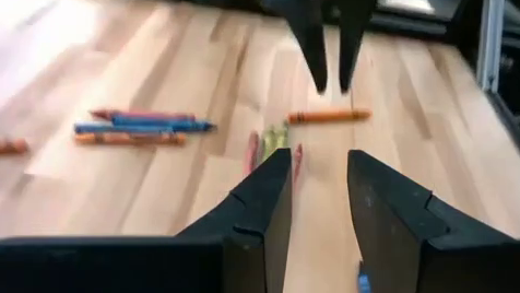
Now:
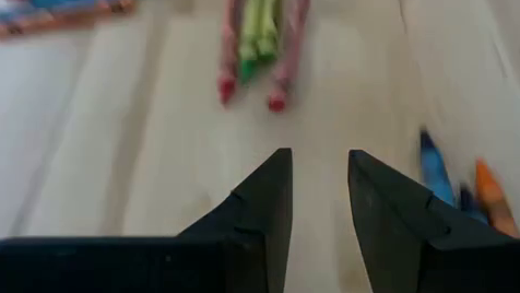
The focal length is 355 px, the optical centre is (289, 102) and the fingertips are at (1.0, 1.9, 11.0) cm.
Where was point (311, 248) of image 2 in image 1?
out of view
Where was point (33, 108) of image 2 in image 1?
[107, 201]
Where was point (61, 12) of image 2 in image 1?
[135, 134]
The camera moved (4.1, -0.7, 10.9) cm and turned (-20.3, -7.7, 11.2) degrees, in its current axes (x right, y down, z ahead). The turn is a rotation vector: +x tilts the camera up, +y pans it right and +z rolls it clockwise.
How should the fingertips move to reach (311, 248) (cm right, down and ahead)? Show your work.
Same point in image 1: out of view, so can't triangulate
Depth ≈ 13.4 cm
Right of the camera = (x − centre x) × depth ÷ focal length = (311 − 289) × 13.4 ÷ 355 = 0.8 cm
Down from the camera = (y − centre y) × depth ÷ focal length = (248 − 102) × 13.4 ÷ 355 = 5.5 cm
From the fingertips = (right, down, depth) − fingertips = (0.8, 5.5, 13.4) − (1.0, 1.9, 11.0) = (-0.2, 3.6, 2.4) cm
Would the fingertips close on that exact spot? no
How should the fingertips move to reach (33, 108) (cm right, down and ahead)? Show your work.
Same point in image 1: (107, 201)
Lens distortion: small
With the camera's turn undone = (107, 201) rotated by (20.3, 7.7, -11.2) degrees = (179, 97)
Disparity in x = 179 − 33 = 146 px
Pixels from centre = 179 − 289 = -110 px
Depth = (focal length × move right − pixels from centre × move ahead) ÷ disparity = (355 × 4.1 − (-110) × 10.9) ÷ 146 = (1455.5 − (-1199)) ÷ 146 = 2654.5 ÷ 146 = 18.2 cm
Right of the camera ≈ -13.3 cm
Down from the camera ≈ 0.3 cm
From the fingertips = (right, down, depth) − fingertips = (-13.3, 0.3, 18.2) − (1.0, 1.9, 11.0) = (-14.3, -1.6, 7.2) cm
Would the fingertips close on that exact spot? no
